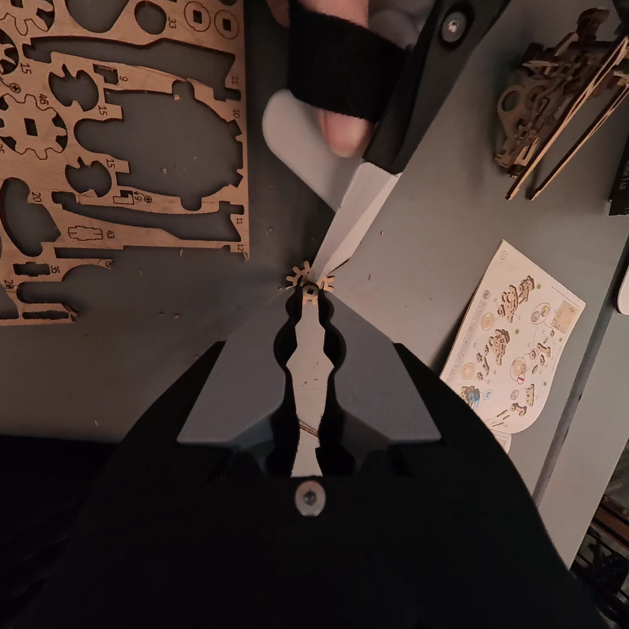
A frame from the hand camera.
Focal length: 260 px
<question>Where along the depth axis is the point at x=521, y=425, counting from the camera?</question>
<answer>roughly 265 mm</answer>
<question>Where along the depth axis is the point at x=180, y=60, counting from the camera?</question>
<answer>roughly 119 mm</answer>
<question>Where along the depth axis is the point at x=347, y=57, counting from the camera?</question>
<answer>roughly 82 mm</answer>
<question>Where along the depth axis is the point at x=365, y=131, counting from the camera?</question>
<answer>roughly 97 mm</answer>
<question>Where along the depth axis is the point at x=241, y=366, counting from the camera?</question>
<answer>roughly 85 mm</answer>
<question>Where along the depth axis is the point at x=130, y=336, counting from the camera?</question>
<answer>roughly 142 mm</answer>
